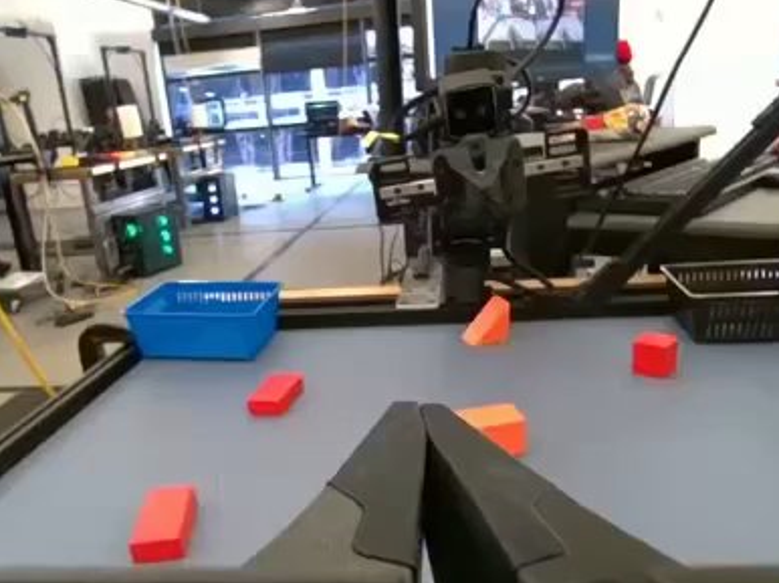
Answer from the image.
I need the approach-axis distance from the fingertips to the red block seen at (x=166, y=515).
247 mm
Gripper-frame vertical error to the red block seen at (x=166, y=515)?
195 mm down
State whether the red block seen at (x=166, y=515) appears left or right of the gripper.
left
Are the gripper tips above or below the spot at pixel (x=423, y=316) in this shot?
below
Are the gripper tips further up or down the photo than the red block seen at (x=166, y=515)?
up
